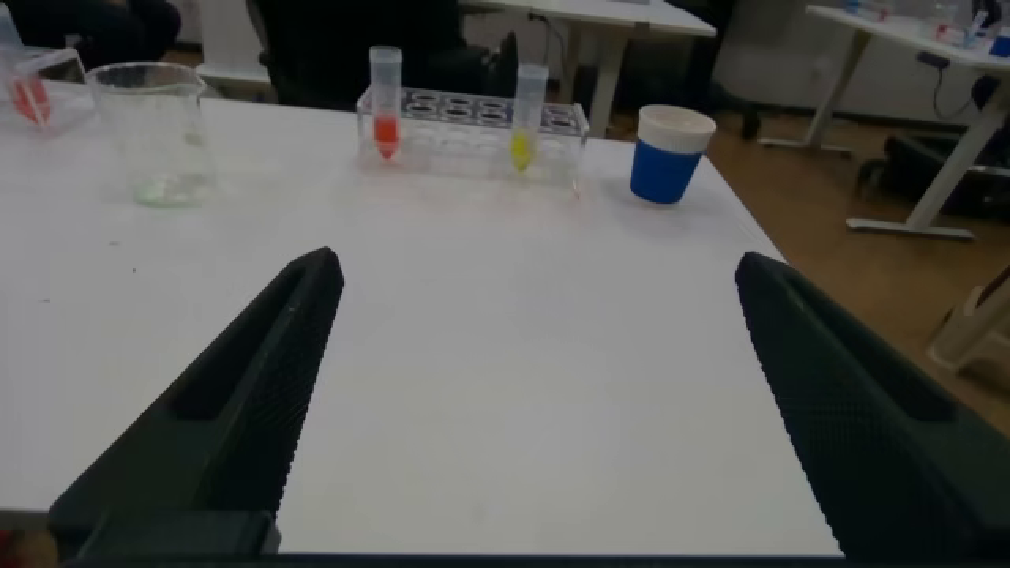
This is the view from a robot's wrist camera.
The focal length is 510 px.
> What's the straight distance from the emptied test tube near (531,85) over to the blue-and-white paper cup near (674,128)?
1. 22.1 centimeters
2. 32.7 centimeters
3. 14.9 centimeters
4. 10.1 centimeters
3. 14.9 centimeters
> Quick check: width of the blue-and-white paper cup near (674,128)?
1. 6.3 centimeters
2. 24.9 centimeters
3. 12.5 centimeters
1. 6.3 centimeters
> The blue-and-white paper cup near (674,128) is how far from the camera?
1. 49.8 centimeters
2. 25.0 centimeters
1. 49.8 centimeters
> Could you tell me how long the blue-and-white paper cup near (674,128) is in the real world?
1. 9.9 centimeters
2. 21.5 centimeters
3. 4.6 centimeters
1. 9.9 centimeters
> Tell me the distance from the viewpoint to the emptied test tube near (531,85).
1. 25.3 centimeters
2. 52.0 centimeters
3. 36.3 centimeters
2. 52.0 centimeters
